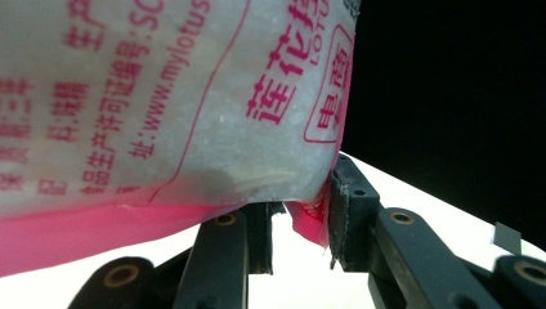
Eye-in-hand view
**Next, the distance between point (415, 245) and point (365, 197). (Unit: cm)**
1.7 cm

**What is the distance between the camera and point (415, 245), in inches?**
2.4 in

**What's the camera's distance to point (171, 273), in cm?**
6.2 cm

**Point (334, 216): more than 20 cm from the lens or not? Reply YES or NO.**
NO

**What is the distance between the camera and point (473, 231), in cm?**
25.2 cm

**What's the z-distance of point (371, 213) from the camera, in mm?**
76 mm

